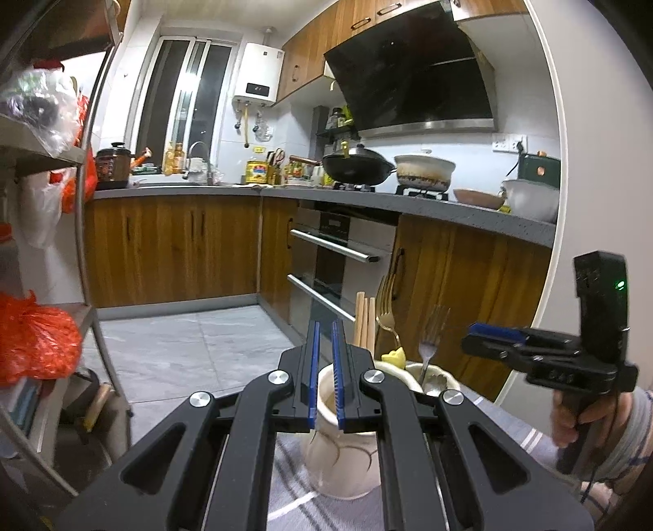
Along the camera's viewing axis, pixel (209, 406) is 6 centimeters out.
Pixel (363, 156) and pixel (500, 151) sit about 63 centimeters from each other.
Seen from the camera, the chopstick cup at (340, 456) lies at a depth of 14 centimeters.
